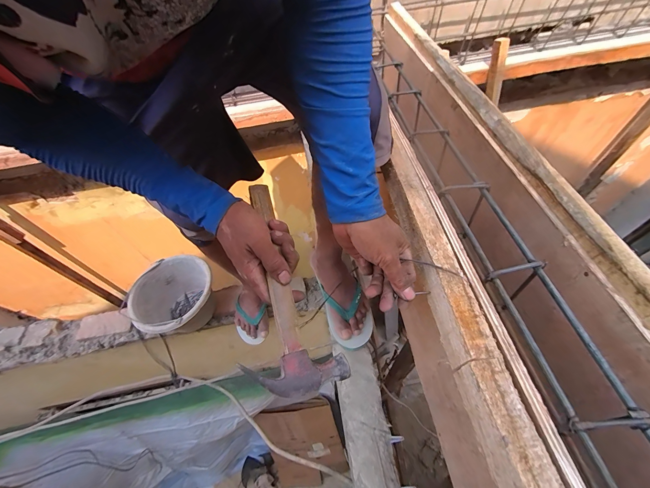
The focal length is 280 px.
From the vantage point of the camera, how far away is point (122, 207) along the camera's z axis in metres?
1.544

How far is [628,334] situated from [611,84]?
198.0 centimetres

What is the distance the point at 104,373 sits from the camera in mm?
1474

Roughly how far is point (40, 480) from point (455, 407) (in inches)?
89.79

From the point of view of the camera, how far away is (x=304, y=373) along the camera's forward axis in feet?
1.033

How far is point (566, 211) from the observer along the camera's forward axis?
15.37 inches

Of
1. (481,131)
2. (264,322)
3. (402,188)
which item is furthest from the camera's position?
(264,322)

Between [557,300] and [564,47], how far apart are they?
4.973ft

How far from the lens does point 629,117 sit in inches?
67.59

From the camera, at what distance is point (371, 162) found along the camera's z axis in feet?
1.047

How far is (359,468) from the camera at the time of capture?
53.5cm

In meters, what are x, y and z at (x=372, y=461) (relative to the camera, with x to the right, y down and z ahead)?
(0.090, 0.415, 0.533)

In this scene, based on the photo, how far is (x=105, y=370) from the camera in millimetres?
1477

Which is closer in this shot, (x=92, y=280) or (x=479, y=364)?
(x=479, y=364)

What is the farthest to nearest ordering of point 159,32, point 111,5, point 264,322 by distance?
point 264,322
point 159,32
point 111,5

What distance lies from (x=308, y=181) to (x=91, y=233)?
149.2cm

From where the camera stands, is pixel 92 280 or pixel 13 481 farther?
pixel 92 280

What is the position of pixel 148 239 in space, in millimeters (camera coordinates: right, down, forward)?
(-1292, -30, 2042)

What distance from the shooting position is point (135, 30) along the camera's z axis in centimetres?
24.8

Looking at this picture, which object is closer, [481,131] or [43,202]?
[481,131]

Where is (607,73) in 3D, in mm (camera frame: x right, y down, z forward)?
(1483, -895, 1467)

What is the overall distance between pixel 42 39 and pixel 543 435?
0.481 m

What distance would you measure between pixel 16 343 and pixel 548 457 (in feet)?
4.764
